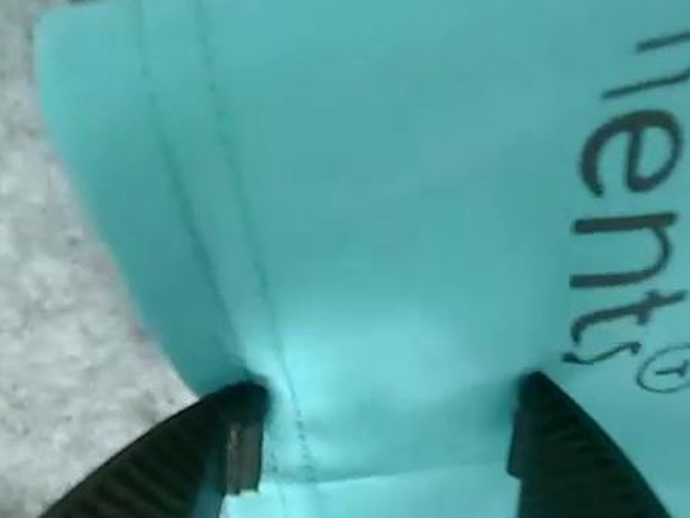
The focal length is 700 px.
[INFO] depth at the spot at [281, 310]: 12.4 centimeters
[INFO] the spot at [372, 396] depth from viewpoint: 13.2 centimeters
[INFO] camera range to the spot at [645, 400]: 13.8 centimeters
